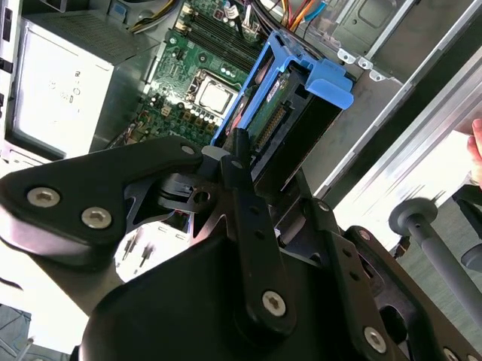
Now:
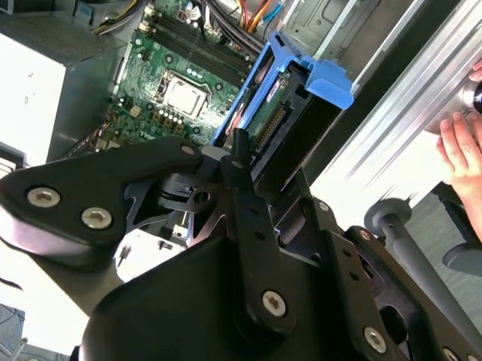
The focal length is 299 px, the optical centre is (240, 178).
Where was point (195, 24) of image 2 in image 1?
[232, 23]
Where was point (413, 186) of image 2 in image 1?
[439, 186]
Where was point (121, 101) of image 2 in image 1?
[153, 100]
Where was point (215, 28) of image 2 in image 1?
[253, 27]
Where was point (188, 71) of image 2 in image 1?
[222, 70]
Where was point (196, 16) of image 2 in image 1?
[234, 15]
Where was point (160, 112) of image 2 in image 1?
[191, 111]
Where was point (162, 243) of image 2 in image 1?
hidden
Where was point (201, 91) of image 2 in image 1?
[234, 90]
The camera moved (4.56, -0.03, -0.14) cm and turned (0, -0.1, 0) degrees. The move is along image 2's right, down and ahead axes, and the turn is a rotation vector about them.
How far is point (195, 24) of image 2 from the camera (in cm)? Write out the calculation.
In image 1: (232, 23)
Lens distortion: small
Without the rotation = (232, 23) rotated by (0, 0.1, 0) degrees = (233, 23)
Parallax in x = 233 - 195 = 38 px
Pixels from centre = 233 - 240 = -7 px
Depth = (focal length · move right - pixels from centre · move ahead) / parallax = (299 · 4.56 - (-7) · (-0.14)) / 38 = (1363.44 - 0.98) / 38 = 1362.46 / 38 = 35.9 cm
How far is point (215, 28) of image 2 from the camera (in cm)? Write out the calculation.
In image 1: (253, 27)
Lens distortion: small
Without the rotation = (253, 27) rotated by (0, 0.1, 0) degrees = (254, 27)
Parallax in x = 254 - 215 = 39 px
Pixels from centre = 254 - 240 = 14 px
Depth = (focal length · move right - pixels from centre · move ahead) / parallax = (299 · 4.56 - 14 · (-0.14)) / 39 = (1363.44 - (-1.96)) / 39 = 1365.4 / 39 = 35.0 cm
